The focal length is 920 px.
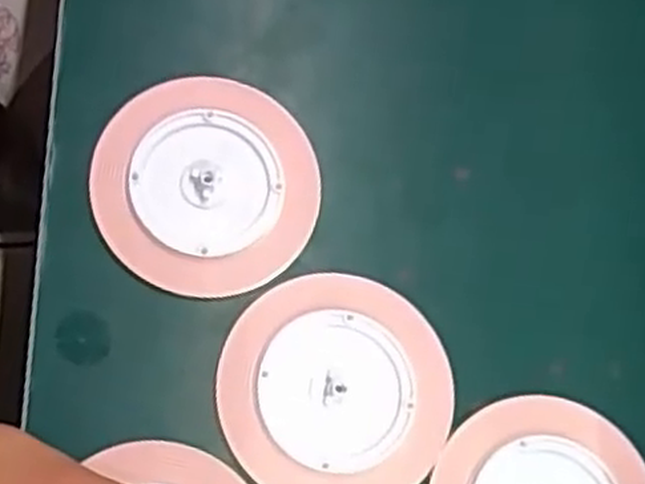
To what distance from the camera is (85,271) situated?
0.40m

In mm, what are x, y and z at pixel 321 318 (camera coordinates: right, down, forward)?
(-1, 34, 407)

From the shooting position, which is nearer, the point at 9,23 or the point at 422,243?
the point at 422,243

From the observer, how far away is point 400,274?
42.2cm

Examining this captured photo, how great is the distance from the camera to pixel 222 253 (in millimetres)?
409

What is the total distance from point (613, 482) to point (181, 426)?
0.19m

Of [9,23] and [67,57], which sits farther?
[9,23]

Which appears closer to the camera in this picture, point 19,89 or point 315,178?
point 315,178

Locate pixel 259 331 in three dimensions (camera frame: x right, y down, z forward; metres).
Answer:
(-0.028, 0.039, 0.400)

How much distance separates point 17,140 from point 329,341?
0.71m

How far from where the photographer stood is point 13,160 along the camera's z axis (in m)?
1.03

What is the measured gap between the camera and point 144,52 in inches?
16.70

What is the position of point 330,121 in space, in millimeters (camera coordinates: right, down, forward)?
(3, -56, 434)

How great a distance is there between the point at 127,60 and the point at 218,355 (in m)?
0.14

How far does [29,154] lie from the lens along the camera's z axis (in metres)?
1.02

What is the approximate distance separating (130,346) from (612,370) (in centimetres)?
21.9

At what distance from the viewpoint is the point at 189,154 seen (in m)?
0.41

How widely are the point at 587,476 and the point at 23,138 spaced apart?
765mm

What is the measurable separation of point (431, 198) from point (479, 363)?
7.9 centimetres

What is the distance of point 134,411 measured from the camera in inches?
15.14

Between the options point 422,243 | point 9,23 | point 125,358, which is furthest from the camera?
point 9,23

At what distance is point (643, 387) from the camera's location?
439 millimetres

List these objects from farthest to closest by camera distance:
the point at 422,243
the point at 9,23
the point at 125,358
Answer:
the point at 9,23 → the point at 422,243 → the point at 125,358
